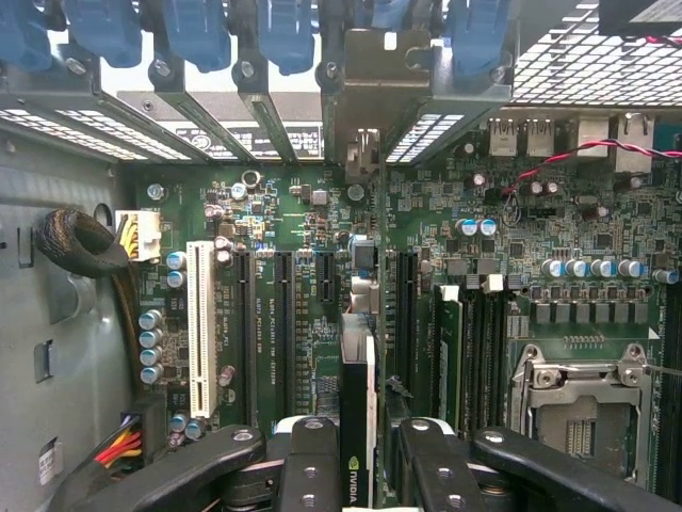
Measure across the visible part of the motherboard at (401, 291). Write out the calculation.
True span ≈ 27.8 cm
Edge pixels: (140, 265), (671, 319)
Span in pixels = sqrt((671 - 140)^2 + (319 - 265)^2) = 534 px
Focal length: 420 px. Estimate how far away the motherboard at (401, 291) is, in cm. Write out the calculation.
Distance = focal length * true span / span in pixels = 420 * 27.8 / 534 = 21.9 cm
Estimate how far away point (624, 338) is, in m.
0.22
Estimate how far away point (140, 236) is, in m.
0.19
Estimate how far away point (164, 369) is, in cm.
21.4
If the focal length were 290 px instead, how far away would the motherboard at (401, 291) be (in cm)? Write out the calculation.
Distance = focal length * true span / span in pixels = 290 * 27.8 / 534 = 15.1 cm
